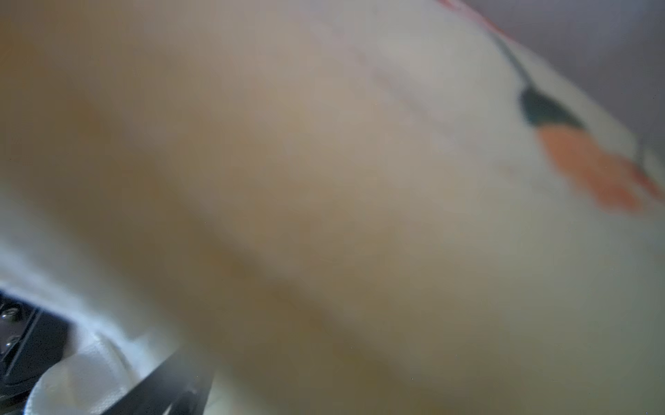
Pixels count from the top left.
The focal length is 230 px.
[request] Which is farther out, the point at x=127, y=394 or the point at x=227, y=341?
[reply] The point at x=227, y=341
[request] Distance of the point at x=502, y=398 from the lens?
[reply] 6.4 centimeters
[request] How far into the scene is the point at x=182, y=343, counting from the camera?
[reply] 9.1 centimeters
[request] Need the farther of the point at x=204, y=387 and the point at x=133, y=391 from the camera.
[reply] The point at x=204, y=387
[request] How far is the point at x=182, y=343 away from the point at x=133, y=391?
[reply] 3.0 centimeters
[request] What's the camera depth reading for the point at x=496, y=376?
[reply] 6.8 centimeters
